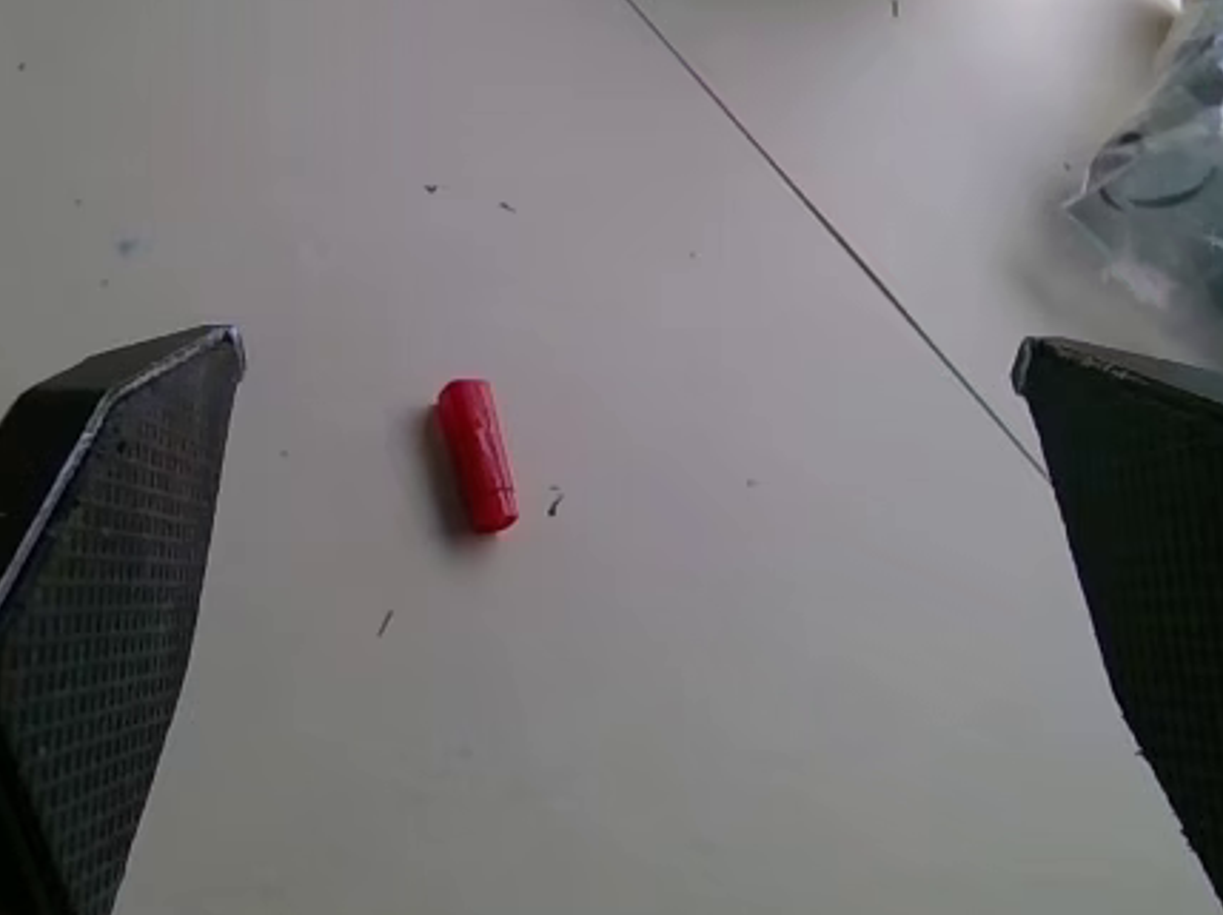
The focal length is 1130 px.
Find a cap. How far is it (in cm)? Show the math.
Location: (474, 451)
Opposite edges: (460, 379), (493, 530)
Size in the image = √((493 - 460)² + (530 - 379)²) = 155 px
Actual size ≈ 3.3 cm
Distance = focal length · actual size / size in the image = 1130 · 3.3 / 155 = 24.1 cm
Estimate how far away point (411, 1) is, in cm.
34.3
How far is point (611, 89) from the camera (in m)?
0.357
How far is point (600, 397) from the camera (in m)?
0.271
